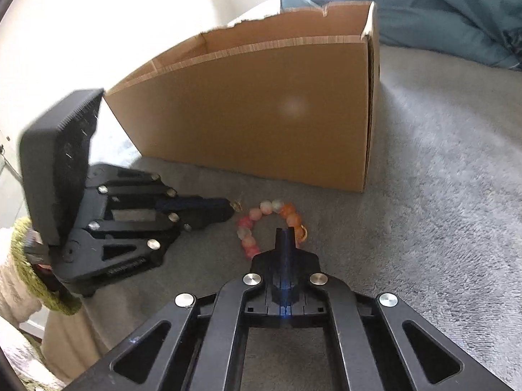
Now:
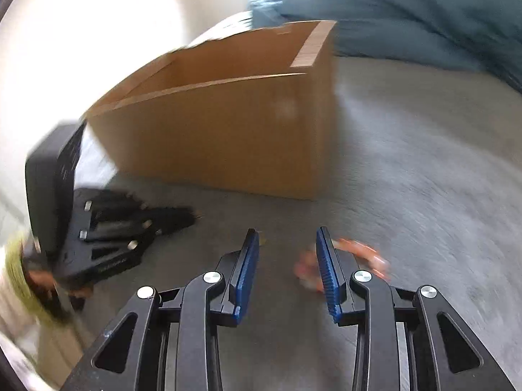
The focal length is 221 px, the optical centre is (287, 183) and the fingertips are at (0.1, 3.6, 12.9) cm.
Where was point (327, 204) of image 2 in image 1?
[378, 198]
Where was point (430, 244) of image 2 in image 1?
[485, 249]
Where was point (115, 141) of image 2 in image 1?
[138, 120]
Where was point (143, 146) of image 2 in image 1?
[171, 123]
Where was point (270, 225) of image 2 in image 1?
[312, 219]
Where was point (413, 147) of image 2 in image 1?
[464, 143]
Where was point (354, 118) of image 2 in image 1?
[399, 109]
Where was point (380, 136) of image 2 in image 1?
[428, 129]
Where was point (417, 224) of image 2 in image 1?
[472, 226]
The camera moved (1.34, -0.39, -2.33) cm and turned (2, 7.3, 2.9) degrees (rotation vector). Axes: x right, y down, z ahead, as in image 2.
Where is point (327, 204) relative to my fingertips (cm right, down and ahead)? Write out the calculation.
Same point in image 1: (378, 198)
Lens distortion: too large to triangulate
Estimated depth ~ 17.8 cm
Right of the camera = (x - centre x) * depth / focal length = (327 - 287) * 17.8 / 221 = 3.2 cm
Down from the camera = (y - centre y) * depth / focal length = (204 - 183) * 17.8 / 221 = 1.7 cm
Offset = (right, down, depth) - fingertips = (3.2, 1.7, 17.8) - (0.1, 3.6, 12.9) = (3.1, -1.9, 4.9) cm
If I closed now, would that point be between the fingertips? no
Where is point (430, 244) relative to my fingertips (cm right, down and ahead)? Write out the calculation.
Same point in image 1: (485, 249)
Lens distortion: too large to triangulate
Estimated depth ~ 13.2 cm
Right of the camera ~ 10.4 cm
Down from the camera ~ 4.4 cm
Offset = (right, down, depth) - fingertips = (10.4, 4.4, 13.2) - (0.1, 3.6, 12.9) = (10.3, 0.8, 0.3) cm
If I closed now, would that point be between the fingertips? no
